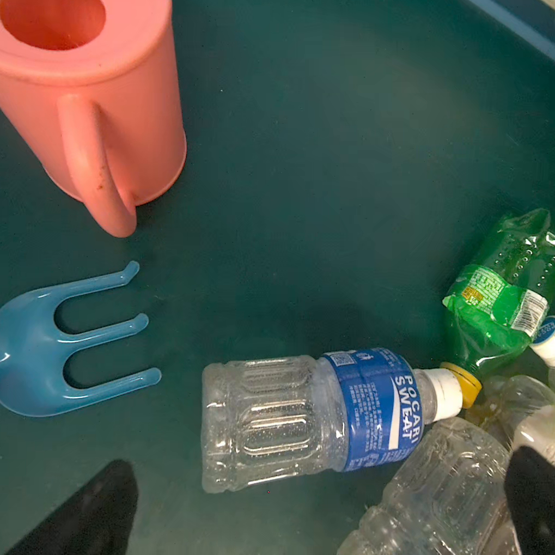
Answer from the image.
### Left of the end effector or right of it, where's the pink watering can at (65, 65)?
Left.

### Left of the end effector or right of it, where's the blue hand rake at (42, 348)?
Left.

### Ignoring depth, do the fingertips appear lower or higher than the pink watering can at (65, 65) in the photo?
Lower.

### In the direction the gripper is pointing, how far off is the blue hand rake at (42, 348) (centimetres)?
Approx. 11.2 cm.

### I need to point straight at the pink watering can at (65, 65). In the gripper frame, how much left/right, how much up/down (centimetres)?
Left by 9.9 cm; up by 8.8 cm.

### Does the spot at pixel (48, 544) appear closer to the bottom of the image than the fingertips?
Yes.

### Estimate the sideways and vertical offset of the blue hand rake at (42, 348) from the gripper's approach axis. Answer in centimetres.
Left by 15.8 cm; down by 5.1 cm.

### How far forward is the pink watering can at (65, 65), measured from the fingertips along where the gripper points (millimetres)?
Approx. 106 mm.

